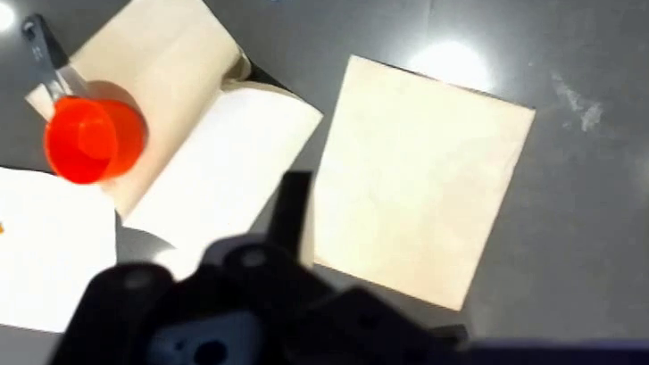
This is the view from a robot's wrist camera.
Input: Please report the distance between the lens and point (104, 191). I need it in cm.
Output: 52.5 cm
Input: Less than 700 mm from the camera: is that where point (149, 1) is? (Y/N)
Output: Y
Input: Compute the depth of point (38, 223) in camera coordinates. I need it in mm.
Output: 554 mm
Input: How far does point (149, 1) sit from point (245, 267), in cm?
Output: 39.3 cm
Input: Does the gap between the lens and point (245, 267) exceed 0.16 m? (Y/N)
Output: N
